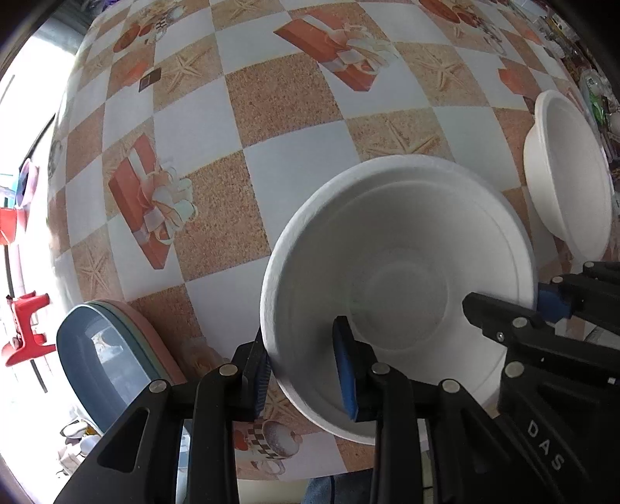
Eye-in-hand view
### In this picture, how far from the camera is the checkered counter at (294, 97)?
12.2 centimetres.

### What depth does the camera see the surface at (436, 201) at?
9.3 centimetres.

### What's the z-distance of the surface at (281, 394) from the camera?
14.0 centimetres.

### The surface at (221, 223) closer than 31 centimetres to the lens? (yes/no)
Yes.

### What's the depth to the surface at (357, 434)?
8.8 centimetres.

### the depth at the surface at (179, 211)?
13.6 centimetres.

